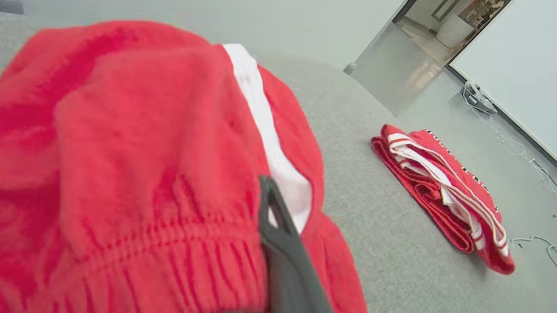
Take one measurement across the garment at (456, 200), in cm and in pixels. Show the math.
Physical size ≈ 17.8 cm
Opposite edges: (393, 126), (514, 269)
Size in the image = √((514 − 393)² + (269 − 126)²) = 187 px
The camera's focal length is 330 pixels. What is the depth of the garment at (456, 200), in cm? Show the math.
Depth = focal length × physical size ÷ size in the image = 330 × 17.8 ÷ 187 = 31.4 cm
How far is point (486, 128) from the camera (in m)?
2.634
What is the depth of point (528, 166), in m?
2.431
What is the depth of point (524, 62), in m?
2.930
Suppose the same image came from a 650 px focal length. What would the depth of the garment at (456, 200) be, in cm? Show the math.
Depth = focal length × physical size ÷ size in the image = 650 × 17.8 ÷ 187 = 61.9 cm
